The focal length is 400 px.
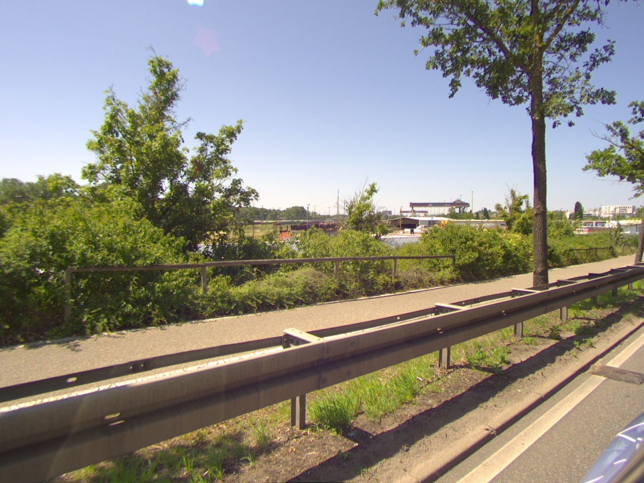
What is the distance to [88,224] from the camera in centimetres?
575

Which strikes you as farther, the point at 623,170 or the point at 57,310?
the point at 623,170

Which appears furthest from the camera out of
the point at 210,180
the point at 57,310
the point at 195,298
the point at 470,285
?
the point at 470,285

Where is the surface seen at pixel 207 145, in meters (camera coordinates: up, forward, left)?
(2.15, 9.15, 2.67)

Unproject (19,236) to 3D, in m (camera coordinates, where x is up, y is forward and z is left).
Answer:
(0.06, 4.60, 3.57)

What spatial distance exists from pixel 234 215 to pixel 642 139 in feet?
49.8

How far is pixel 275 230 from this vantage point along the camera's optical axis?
933 cm

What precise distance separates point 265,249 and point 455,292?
4644 mm

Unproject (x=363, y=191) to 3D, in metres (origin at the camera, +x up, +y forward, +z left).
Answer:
(2.29, 19.12, -1.97)

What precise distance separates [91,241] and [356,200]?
14490mm

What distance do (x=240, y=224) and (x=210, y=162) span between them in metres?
1.79

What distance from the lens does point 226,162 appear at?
418 inches

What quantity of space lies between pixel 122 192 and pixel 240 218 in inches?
115

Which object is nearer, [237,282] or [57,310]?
[57,310]

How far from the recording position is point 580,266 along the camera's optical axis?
19201 mm

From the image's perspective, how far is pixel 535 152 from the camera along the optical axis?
7.93 metres

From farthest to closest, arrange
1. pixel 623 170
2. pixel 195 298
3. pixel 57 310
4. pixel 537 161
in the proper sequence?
pixel 623 170
pixel 537 161
pixel 195 298
pixel 57 310

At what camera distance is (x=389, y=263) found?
1067 cm

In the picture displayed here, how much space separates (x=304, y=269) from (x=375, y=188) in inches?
438

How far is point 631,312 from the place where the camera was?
293 inches

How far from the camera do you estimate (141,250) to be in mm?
5958

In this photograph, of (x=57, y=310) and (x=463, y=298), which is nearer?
(x=57, y=310)

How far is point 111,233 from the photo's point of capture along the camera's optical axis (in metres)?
5.87
